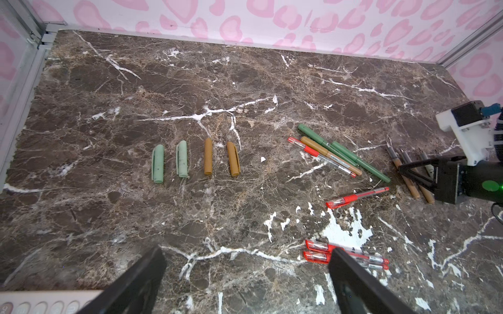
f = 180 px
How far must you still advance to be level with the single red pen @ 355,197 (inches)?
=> 7.8 inches
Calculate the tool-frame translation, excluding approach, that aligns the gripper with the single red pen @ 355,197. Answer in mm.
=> 204 millimeters to the right, then 123 millimeters down
